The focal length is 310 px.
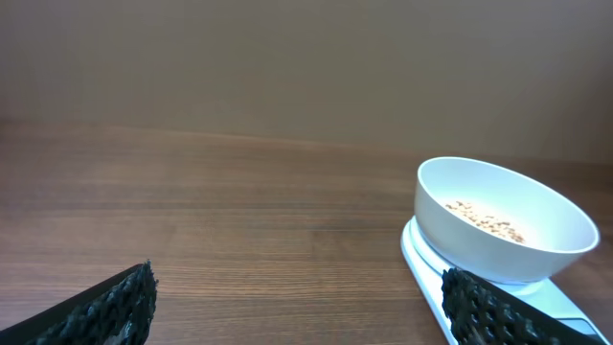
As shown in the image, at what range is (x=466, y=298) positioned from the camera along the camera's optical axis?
0.089 metres

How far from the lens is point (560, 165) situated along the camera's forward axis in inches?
28.53

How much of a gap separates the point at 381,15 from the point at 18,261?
0.590 m

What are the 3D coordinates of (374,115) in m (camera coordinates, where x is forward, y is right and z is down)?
(0.628, 0.136, -0.117)

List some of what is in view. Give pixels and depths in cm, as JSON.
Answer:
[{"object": "bowl", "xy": [498, 243], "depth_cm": 25.6}]

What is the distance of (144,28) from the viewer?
1.633ft

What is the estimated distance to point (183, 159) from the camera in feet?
1.627

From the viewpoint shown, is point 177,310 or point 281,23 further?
point 281,23

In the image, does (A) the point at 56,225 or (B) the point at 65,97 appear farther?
(B) the point at 65,97

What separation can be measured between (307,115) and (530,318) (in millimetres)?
564

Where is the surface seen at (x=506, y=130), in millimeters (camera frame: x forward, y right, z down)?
(690, 445, -95)

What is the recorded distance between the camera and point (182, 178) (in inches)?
17.67

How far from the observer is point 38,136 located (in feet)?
1.623

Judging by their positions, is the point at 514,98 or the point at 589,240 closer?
the point at 589,240

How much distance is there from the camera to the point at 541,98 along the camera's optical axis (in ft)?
2.168

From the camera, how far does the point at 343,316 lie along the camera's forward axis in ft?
0.942

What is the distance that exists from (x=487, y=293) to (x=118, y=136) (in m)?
0.595

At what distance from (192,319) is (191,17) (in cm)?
45.3
